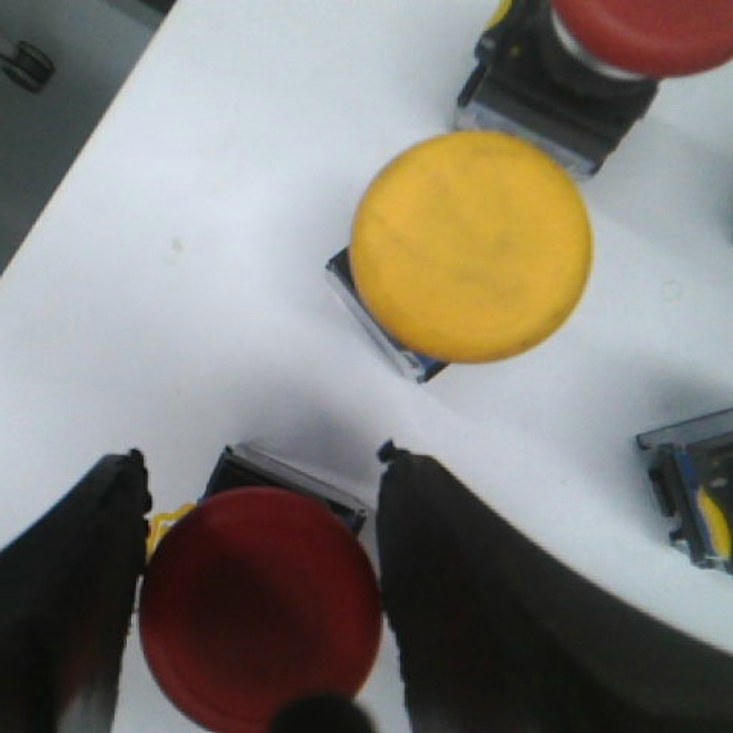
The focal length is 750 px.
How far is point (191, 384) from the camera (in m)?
0.20
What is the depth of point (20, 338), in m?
0.20
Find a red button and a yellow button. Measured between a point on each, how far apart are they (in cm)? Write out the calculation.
Red button: pixel (261, 607), depth ≈ 11.3 cm
Yellow button: pixel (474, 246), depth ≈ 11.9 cm
Offset across the image ≈ 6.4 cm
Depth offset = 11.9 - 11.3 = 0.6 cm
Straight-line distance = √(offset across the image² + depth offset²) = √(6.4² + 0.6²) = 6.4 cm
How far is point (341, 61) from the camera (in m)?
0.20
